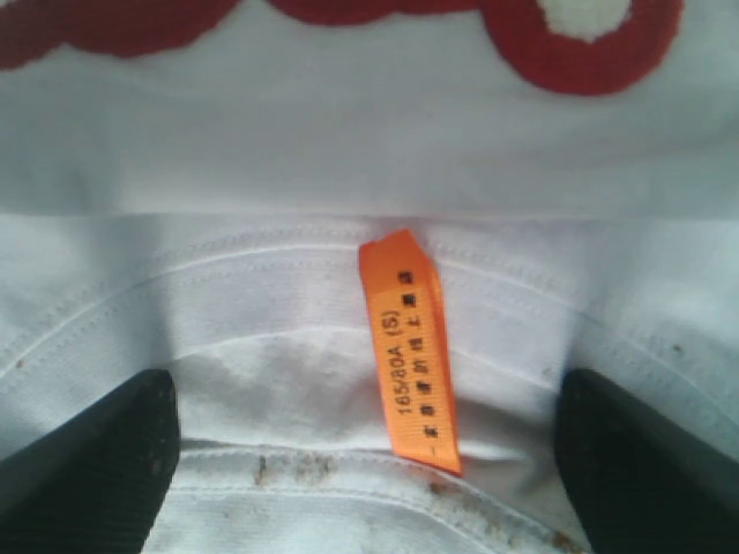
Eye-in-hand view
Judging from the image, how far is the orange tag @ (x=409, y=347) from the spot at (x=413, y=102)? Tell me briefly.
Estimated: 46 mm.
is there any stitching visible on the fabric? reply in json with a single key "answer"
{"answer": "yes"}
How far away does the orange tag @ (x=409, y=347) sit from the point where this was shot? Tell me briefly.
Maybe 106 mm.
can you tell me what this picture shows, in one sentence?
a close-up of white fabric with curved seams, a small orange label with printed text, some brownish spots and red shapes along the top, with two dark gripper tips at the sides.
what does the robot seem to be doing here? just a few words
handling or inspecting a garment
farther from camera: the spot at (x=98, y=531) or the spot at (x=104, y=185)? Tell me briefly.
Probably the spot at (x=104, y=185).
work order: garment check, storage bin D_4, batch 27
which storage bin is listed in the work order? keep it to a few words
bin D_4
